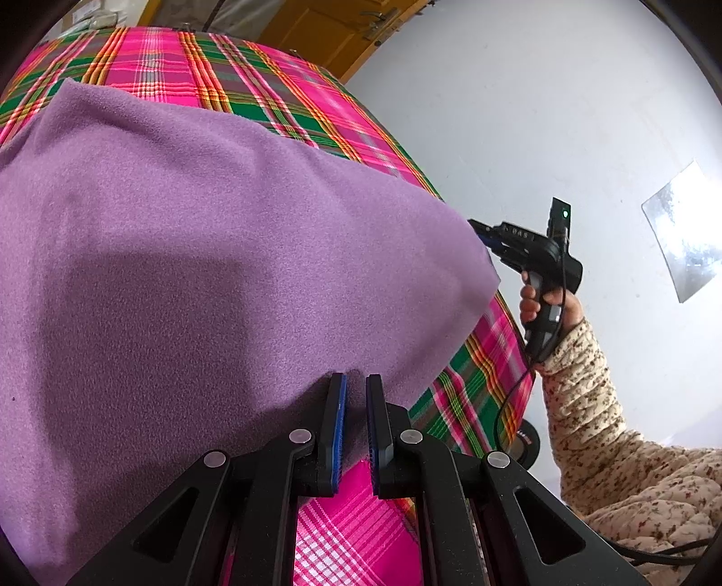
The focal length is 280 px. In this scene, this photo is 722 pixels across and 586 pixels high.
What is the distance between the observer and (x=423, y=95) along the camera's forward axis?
86.1 cm

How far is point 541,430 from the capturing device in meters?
1.000

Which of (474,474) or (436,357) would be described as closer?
(474,474)

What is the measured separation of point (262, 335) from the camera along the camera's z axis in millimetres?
112

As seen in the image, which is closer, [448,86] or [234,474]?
[234,474]

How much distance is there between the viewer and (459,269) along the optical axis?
0.815 feet

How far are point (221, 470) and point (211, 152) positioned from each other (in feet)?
0.506

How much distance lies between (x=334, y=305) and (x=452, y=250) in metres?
0.159

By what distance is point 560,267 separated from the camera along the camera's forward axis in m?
0.264

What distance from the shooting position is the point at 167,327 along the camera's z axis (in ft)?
0.284

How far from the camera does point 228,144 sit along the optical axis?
133 mm

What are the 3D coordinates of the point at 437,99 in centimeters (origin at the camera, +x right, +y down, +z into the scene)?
(30.6, -83.1, 83.6)

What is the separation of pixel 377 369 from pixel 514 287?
3.100ft

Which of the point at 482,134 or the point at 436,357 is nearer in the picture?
the point at 436,357

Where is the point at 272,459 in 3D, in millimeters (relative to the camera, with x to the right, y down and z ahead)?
(-24, 41, 66)

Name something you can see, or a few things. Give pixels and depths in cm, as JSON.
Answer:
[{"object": "purple fleece cloth", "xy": [217, 253], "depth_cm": 11.1}, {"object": "plaid-covered table", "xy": [280, 95], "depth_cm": 25.4}]

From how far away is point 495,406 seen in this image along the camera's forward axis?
0.220 meters

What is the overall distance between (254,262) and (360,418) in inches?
3.47
